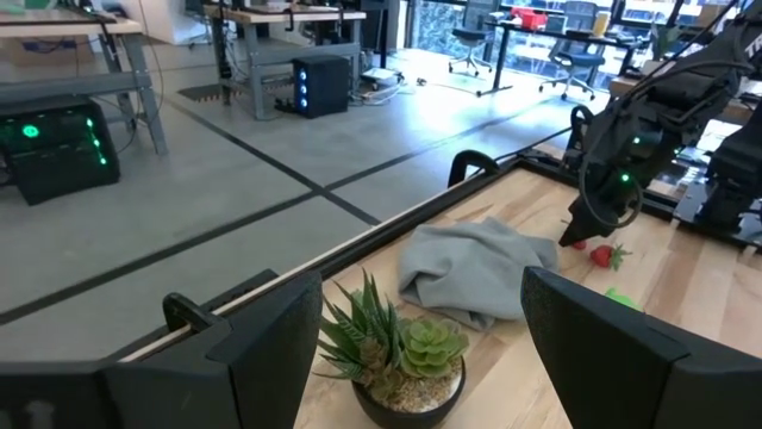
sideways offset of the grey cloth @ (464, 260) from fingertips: 9 centimetres right
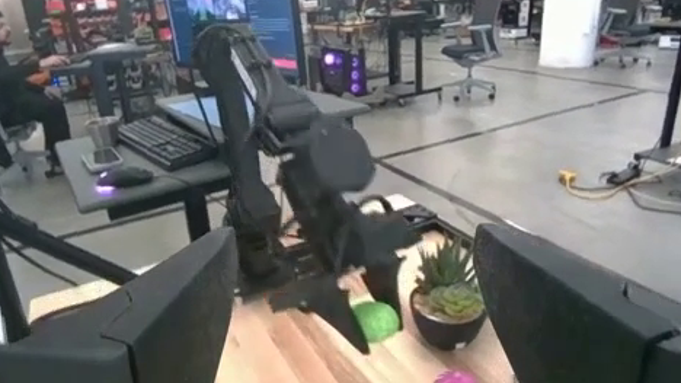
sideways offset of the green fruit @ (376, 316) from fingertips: 6 centimetres right
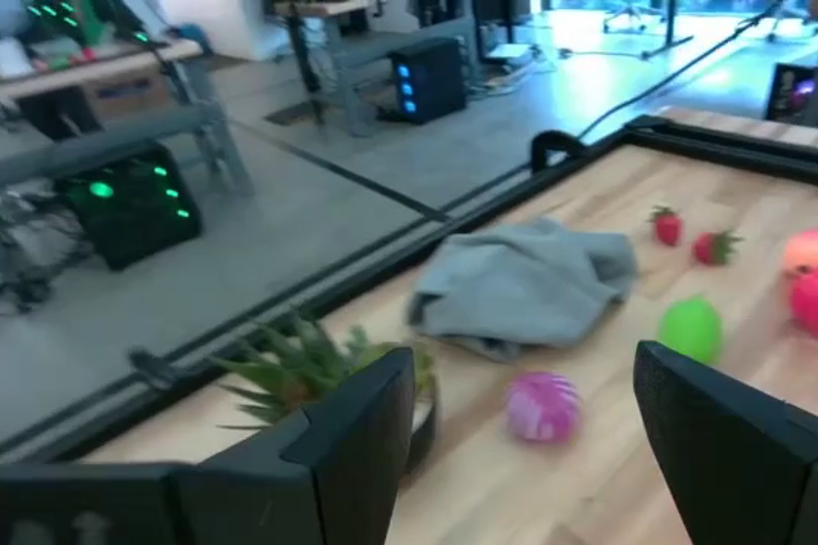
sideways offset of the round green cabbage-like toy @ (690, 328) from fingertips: 16 centimetres right
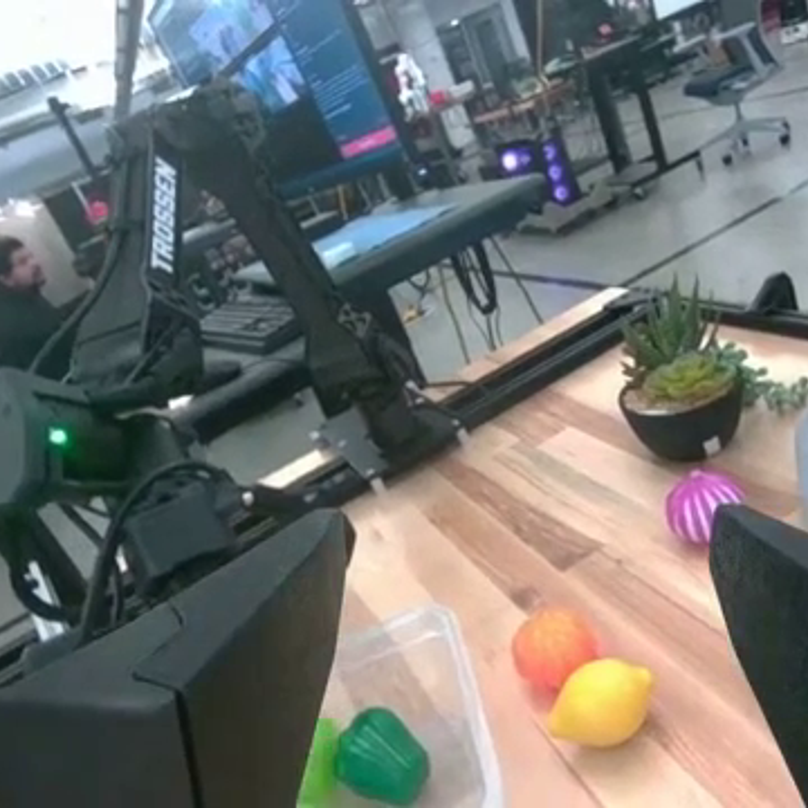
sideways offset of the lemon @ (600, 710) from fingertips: 6 centimetres right
